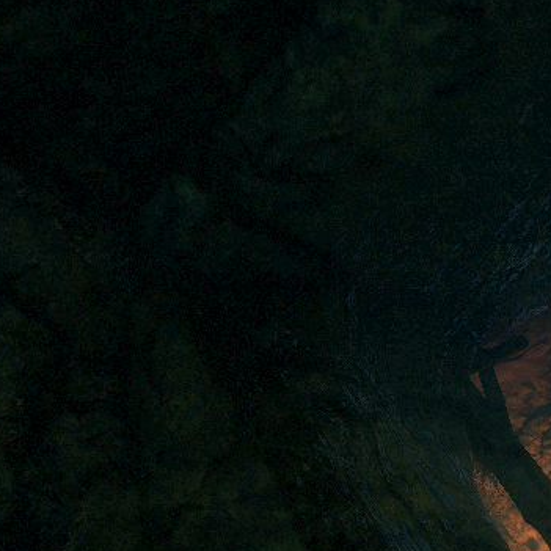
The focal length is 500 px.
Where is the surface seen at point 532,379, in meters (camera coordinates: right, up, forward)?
(5.50, -2.21, 10.58)

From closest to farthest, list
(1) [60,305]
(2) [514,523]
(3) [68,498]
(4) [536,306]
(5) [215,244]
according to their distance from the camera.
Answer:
1. (3) [68,498]
2. (1) [60,305]
3. (5) [215,244]
4. (4) [536,306]
5. (2) [514,523]

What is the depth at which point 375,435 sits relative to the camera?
434 cm

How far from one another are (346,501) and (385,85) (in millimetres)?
2934

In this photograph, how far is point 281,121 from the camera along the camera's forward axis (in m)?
3.81

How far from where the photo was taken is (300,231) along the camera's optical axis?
4.22 metres

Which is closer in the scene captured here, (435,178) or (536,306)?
(435,178)

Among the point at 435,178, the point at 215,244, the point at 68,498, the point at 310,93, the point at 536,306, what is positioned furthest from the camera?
the point at 536,306

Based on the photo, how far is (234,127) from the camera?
12.9ft

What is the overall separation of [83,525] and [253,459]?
1160 mm

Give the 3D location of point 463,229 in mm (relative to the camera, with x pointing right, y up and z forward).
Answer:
(2013, 482, 5350)

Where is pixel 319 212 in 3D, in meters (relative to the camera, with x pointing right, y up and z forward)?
(0.37, 0.52, 4.17)

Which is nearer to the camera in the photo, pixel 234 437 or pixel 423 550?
pixel 234 437

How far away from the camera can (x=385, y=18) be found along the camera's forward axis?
3.60m

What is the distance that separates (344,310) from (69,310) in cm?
246

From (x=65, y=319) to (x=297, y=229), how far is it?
75.3 inches

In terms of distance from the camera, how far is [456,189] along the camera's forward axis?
188 inches

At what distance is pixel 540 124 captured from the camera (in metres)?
4.74

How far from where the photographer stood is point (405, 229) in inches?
194

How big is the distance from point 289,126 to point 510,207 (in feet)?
9.53

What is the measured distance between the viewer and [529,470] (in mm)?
6233

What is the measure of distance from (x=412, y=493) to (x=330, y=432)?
1.18m

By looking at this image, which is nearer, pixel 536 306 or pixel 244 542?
pixel 244 542
